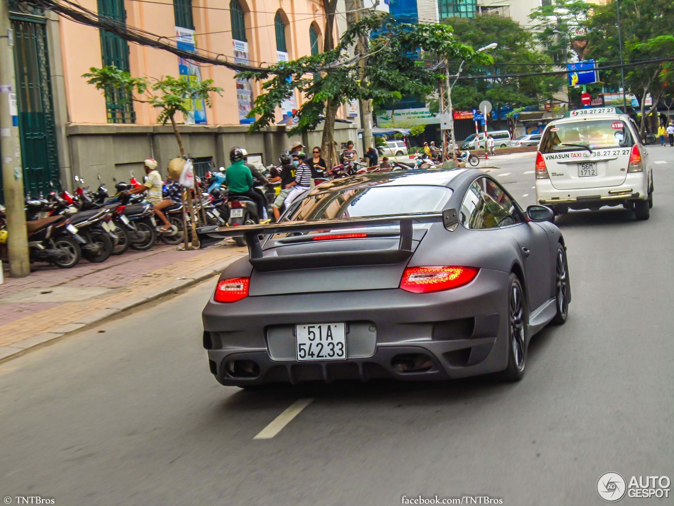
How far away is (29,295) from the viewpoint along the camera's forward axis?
1137 centimetres

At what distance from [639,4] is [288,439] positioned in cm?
6828

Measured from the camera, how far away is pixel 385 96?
2216 centimetres

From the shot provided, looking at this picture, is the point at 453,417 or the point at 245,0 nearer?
the point at 453,417

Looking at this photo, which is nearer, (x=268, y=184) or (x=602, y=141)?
(x=602, y=141)

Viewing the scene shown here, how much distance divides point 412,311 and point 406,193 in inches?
57.7

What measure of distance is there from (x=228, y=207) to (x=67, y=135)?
4.56m

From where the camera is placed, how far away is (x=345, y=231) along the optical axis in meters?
5.20

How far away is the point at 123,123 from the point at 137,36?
3.88 meters

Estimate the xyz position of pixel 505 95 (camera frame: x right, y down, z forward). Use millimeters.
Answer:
(14949, -13923, 73875)

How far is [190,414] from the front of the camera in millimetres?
5355

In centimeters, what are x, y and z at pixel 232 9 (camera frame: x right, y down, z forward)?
(-361, -841, 2881)

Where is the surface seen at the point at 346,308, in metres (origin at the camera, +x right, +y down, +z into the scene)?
(0.06, 0.31, 4.75)

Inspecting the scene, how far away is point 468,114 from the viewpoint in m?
78.0

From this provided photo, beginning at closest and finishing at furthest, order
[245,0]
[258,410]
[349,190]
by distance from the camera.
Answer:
[258,410], [349,190], [245,0]

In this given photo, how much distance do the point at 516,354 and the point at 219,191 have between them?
43.3 ft

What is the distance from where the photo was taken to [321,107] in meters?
23.9

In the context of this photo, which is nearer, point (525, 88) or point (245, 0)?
point (245, 0)

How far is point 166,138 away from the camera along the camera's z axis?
22562 mm

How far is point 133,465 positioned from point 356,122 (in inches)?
1630

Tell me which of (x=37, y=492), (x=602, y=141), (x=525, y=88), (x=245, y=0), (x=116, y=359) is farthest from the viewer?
(x=525, y=88)

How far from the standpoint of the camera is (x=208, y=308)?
5.22m

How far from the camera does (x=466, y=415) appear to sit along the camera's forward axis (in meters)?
4.75
